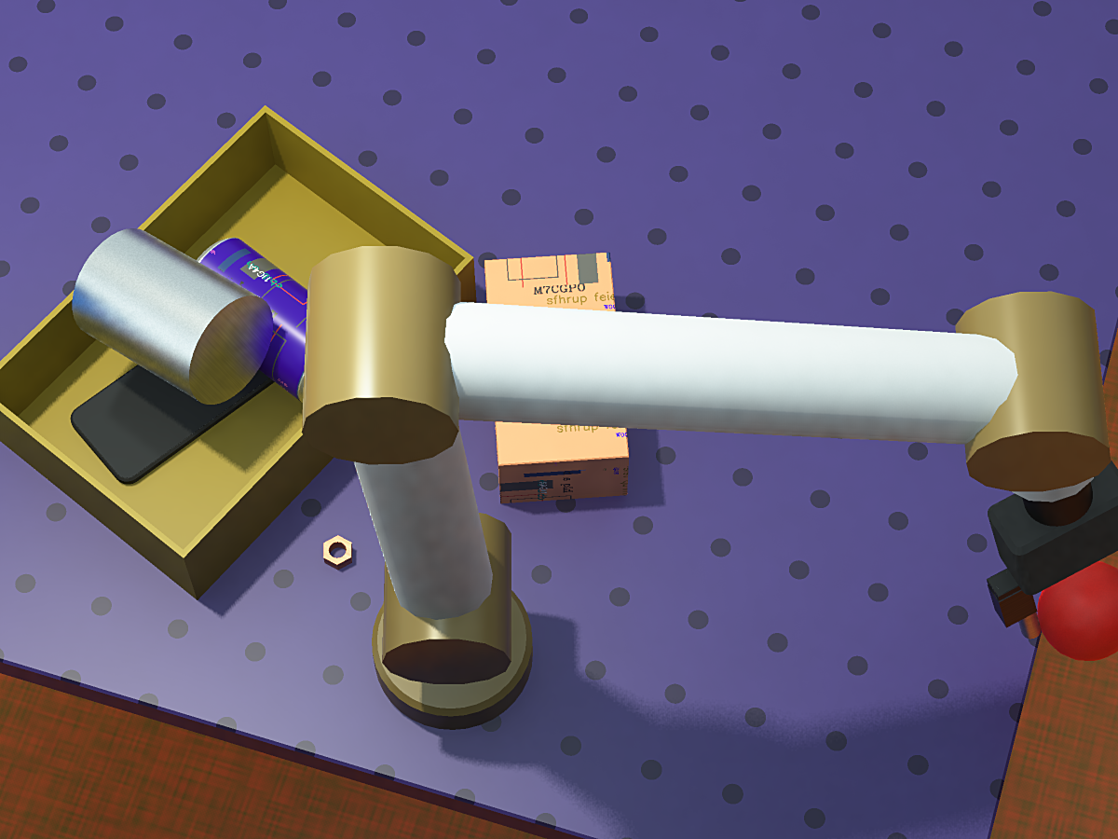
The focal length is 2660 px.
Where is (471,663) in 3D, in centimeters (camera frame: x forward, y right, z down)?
(172.0, -5.6, 15.7)

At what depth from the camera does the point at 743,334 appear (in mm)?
1475

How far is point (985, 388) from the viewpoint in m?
1.51

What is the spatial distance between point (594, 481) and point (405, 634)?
0.23m

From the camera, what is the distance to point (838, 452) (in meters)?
1.90

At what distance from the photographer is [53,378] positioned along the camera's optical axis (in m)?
1.92

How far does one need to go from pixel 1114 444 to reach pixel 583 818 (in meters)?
1.01

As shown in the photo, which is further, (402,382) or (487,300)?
(487,300)

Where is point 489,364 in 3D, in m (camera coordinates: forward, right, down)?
(1.418, -0.037, -0.030)

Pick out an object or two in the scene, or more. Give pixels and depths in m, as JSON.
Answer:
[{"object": "nut", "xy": [336, 544], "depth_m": 1.865}]

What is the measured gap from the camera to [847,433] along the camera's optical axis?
1.51m

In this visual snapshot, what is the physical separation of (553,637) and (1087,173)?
54.8cm

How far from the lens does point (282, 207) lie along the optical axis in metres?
1.99

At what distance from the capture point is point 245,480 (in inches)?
74.39

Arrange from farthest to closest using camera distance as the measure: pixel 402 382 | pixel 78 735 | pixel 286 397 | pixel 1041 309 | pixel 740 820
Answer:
pixel 78 735
pixel 286 397
pixel 740 820
pixel 1041 309
pixel 402 382

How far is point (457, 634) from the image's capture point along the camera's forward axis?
168.3 cm

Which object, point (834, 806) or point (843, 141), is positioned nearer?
point (834, 806)

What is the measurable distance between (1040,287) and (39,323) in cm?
72.5
